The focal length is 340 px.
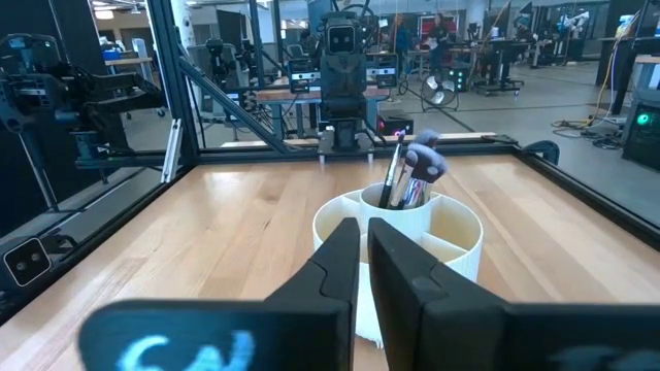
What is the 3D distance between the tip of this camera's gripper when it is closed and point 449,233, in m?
0.264

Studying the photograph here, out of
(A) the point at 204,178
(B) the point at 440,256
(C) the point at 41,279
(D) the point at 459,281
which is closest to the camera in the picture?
(D) the point at 459,281

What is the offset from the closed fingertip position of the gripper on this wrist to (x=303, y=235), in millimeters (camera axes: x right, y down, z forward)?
(-46, 57, 383)

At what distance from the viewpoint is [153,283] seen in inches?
15.96

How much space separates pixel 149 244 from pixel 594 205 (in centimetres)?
67.8

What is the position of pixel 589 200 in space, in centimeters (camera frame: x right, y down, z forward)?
(41.7, 2.6, 53.1)

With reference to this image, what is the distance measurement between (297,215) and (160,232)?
0.700 feet

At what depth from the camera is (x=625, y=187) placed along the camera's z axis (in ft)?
8.501

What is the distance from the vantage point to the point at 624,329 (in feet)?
0.114

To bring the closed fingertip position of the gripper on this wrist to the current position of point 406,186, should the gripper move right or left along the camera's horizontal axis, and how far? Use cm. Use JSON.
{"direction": "right", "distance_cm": 6.1}

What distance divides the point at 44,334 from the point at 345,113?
0.584 metres

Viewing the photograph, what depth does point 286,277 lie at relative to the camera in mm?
405

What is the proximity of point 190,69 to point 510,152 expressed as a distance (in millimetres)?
737

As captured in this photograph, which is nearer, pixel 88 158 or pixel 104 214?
pixel 104 214

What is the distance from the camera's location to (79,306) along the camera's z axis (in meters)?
0.376

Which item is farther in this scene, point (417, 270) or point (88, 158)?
point (88, 158)

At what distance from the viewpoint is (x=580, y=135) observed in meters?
3.510

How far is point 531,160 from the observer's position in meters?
0.704

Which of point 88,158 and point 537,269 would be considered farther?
point 88,158

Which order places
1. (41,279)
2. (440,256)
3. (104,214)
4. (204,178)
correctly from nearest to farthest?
(440,256) → (41,279) → (104,214) → (204,178)

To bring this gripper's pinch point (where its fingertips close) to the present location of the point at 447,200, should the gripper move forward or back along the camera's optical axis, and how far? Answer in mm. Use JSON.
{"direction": "forward", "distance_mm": 250}

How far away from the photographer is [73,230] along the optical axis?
527 millimetres

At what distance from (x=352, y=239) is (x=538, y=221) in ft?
1.666

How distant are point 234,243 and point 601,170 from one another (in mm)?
3526

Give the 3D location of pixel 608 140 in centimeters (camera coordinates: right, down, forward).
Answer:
(283.7, -43.7, 336.3)

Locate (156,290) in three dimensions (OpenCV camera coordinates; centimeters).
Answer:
(-20.3, 12.6, 39.5)

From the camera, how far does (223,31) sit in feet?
3.890
